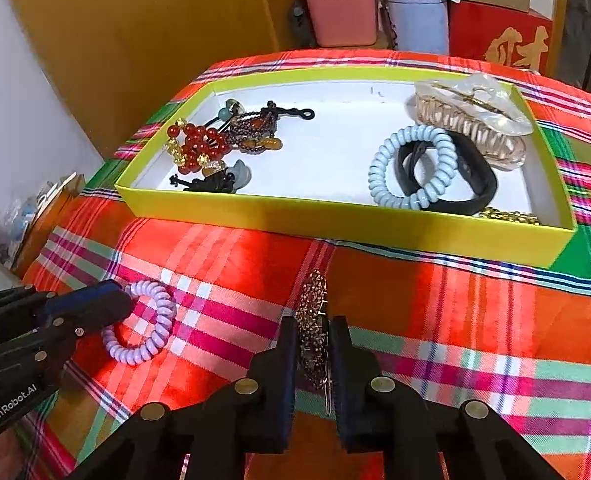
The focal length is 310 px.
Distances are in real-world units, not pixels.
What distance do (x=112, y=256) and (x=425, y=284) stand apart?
207mm

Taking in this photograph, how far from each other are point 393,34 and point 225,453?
3.427ft

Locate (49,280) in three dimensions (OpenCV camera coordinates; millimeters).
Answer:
(-217, 33, 201)

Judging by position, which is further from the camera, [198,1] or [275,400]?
[198,1]

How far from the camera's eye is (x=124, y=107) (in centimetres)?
79.0

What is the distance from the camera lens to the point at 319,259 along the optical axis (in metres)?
0.157

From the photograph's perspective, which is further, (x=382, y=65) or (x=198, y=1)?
(x=198, y=1)

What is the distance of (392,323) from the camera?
0.128 m

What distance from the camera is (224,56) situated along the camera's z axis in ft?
2.076

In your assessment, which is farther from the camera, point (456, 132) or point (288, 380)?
point (456, 132)

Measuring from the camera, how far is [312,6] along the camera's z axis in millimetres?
678

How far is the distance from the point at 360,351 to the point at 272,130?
188 mm

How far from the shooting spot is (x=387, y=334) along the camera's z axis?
0.411 ft

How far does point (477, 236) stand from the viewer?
0.121 metres

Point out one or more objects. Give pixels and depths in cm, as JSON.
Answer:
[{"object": "yellow box", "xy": [336, 218], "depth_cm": 14.4}, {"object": "brooch", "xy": [313, 315], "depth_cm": 11.9}]

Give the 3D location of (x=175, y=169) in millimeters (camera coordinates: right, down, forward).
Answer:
(-100, -59, 236)

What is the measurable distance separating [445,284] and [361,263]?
0.143ft

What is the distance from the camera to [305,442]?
105 mm
